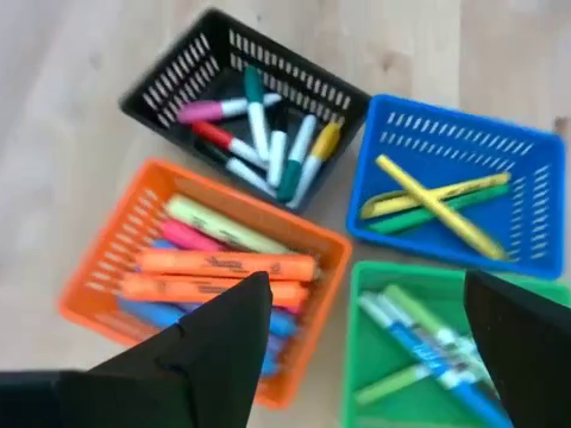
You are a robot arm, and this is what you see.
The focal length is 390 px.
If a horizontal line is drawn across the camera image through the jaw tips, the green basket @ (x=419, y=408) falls below it.
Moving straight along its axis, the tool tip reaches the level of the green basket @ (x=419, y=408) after 4.7 in.
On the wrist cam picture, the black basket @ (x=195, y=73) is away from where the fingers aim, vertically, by 2.4 in up.
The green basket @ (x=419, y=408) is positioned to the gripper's right.
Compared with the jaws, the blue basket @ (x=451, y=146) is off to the right.
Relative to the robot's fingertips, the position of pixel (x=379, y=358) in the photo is lower.
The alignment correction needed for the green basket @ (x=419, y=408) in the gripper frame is 2.2 in to the right and 6.7 in down.
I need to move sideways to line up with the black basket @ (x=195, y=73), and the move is 4.7 in to the left.
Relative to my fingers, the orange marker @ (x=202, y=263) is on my left.
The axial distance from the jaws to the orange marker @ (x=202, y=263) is 5.4 in.
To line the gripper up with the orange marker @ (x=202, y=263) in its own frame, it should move 3.8 in to the left and 2.4 in down.
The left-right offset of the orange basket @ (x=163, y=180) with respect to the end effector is 5.0 in to the left.
